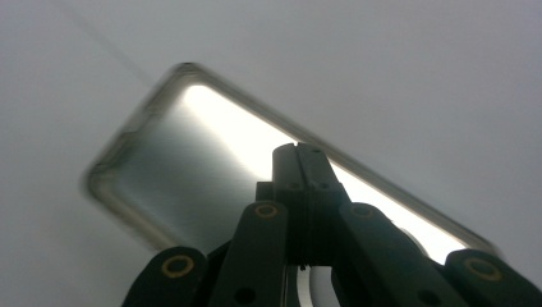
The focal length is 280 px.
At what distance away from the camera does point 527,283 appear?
0.052 meters

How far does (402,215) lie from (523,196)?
0.057m

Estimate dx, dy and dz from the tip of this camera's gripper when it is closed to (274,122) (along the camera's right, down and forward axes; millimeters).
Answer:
(-7, -22, 25)

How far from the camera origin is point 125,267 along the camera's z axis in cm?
12.2

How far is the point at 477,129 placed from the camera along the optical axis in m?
0.134

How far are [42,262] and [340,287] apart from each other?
0.132 metres

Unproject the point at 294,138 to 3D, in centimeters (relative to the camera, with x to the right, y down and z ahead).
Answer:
(1.2, -0.7, 13.5)

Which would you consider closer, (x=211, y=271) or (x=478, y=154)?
(x=211, y=271)

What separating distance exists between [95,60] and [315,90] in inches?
4.70

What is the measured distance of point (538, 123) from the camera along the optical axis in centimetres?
13.4

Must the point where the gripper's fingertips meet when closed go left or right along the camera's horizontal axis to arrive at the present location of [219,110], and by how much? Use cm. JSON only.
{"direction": "left", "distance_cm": 3.5}

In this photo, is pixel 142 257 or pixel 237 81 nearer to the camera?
pixel 142 257

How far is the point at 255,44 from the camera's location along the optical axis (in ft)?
0.490

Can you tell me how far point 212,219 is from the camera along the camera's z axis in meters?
0.126

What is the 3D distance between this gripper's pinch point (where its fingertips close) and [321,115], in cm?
3.9

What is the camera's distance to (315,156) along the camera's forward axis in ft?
0.309

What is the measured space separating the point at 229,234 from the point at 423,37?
143 mm

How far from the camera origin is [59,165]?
0.135 meters

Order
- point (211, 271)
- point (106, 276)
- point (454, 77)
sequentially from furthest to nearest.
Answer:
point (454, 77) > point (106, 276) > point (211, 271)

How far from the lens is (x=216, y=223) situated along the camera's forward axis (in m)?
0.126

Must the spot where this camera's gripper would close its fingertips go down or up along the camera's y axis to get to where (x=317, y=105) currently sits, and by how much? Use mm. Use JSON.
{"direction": "up", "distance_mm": 30}

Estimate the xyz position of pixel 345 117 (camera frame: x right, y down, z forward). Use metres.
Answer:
(0.037, -0.018, 0.137)

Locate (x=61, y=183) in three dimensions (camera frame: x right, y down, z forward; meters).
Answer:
(-0.100, 0.015, 0.133)

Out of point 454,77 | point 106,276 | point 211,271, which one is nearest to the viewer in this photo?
point 211,271

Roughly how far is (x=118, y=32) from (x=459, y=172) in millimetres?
191

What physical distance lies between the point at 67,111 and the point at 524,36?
0.798ft

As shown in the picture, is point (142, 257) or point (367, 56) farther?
point (367, 56)
